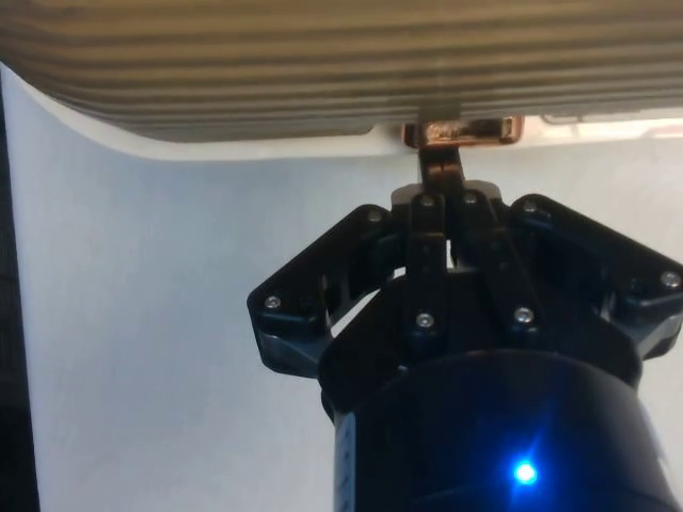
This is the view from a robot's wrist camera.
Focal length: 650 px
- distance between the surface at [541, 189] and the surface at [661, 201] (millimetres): 74
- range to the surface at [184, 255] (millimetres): 435
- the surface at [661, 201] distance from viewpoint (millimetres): 405
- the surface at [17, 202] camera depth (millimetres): 428
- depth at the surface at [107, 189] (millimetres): 419
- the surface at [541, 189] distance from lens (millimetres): 405
